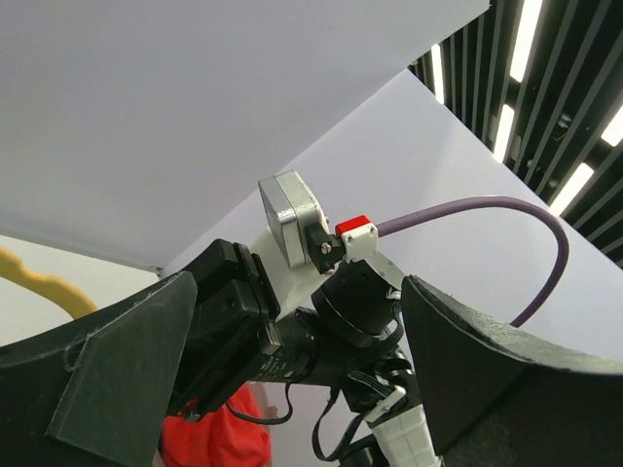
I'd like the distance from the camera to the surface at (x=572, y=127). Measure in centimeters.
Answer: About 216.6 cm.
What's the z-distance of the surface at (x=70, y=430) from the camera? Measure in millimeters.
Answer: About 74 mm.
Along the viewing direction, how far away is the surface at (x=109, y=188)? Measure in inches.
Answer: About 33.4 in.
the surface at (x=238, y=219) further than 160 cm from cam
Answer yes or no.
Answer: No.
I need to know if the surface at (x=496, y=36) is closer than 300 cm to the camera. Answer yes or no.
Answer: Yes.
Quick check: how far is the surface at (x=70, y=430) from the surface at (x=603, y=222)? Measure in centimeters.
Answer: About 311.3 cm.
